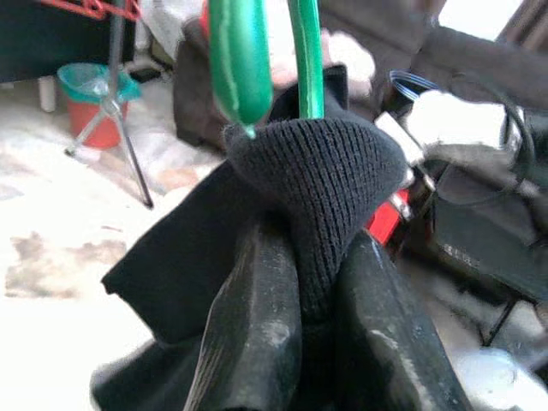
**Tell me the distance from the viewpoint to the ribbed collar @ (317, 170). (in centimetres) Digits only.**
6.5

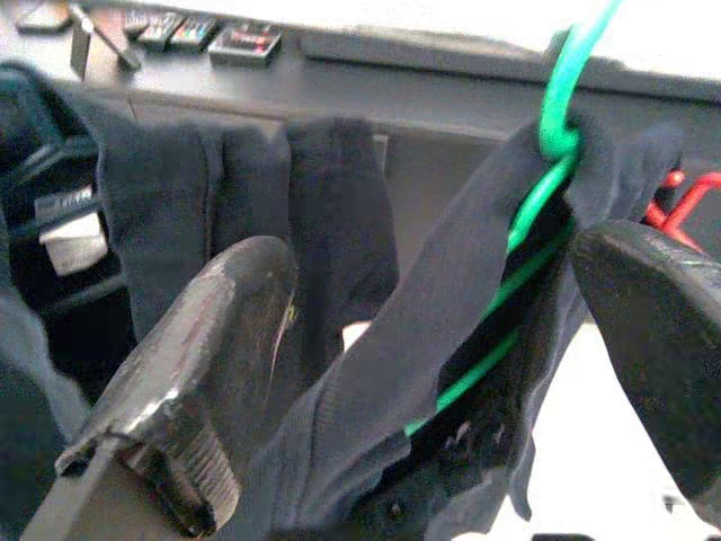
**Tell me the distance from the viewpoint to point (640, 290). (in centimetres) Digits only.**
7.9

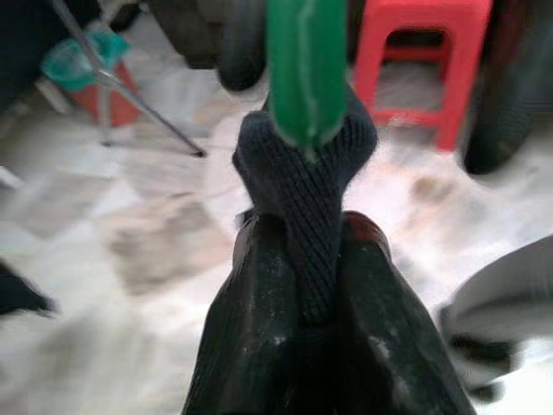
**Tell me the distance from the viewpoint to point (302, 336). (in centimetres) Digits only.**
6.3

